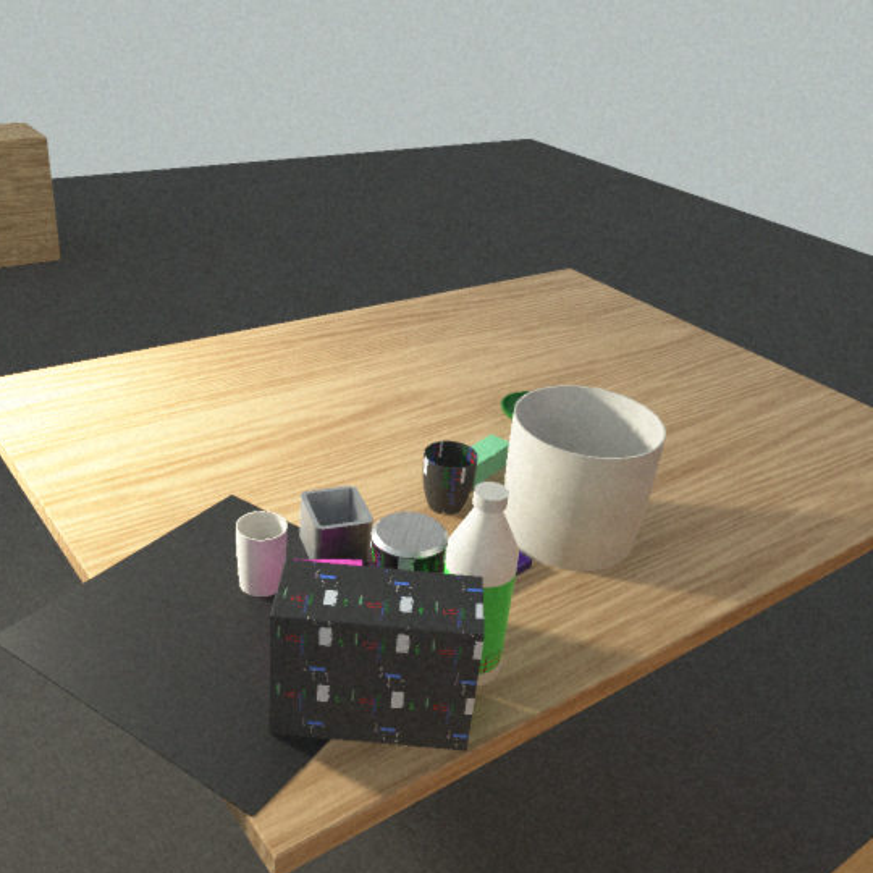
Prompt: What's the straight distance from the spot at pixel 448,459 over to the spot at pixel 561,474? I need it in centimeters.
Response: 19.4 cm

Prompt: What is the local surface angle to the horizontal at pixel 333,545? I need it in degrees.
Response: 90°

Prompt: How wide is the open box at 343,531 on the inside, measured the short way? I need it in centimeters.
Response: 5.4 cm

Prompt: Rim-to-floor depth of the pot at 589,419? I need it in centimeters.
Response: 14.5 cm

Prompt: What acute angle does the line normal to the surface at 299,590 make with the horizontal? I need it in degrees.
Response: 90°

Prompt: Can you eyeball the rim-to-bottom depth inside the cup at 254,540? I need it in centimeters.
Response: 6.8 cm

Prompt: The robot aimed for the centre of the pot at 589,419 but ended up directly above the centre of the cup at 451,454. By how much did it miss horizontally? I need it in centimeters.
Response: 15.0 cm

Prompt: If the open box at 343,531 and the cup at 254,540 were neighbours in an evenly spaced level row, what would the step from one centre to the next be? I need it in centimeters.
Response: 10.1 cm

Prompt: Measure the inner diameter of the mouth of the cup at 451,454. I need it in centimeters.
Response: 6.1 cm

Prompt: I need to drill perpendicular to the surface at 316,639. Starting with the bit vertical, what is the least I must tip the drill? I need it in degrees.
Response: 90°

